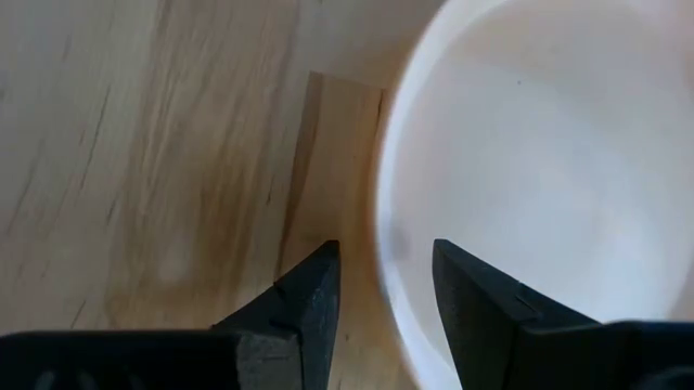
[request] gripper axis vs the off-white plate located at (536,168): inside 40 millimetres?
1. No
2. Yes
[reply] 1. No
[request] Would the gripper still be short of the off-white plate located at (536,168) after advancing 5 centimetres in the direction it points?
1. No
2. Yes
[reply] 1. No
